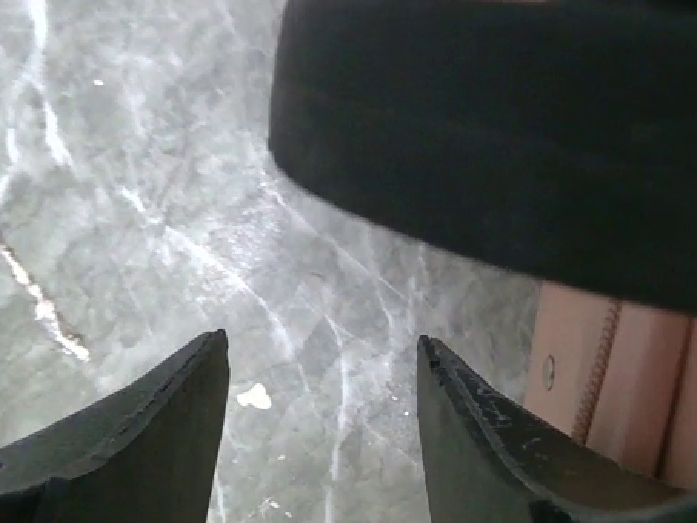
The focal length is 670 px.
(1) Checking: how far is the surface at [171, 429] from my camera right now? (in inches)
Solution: 3.9 in
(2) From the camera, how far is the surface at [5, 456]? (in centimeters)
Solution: 8.1 cm
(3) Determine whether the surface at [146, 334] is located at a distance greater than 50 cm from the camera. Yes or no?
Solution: no
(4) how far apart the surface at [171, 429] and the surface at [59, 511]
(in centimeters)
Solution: 3.8 cm
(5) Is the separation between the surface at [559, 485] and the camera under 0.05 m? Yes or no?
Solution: no
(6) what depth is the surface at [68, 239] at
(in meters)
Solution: 0.237 m
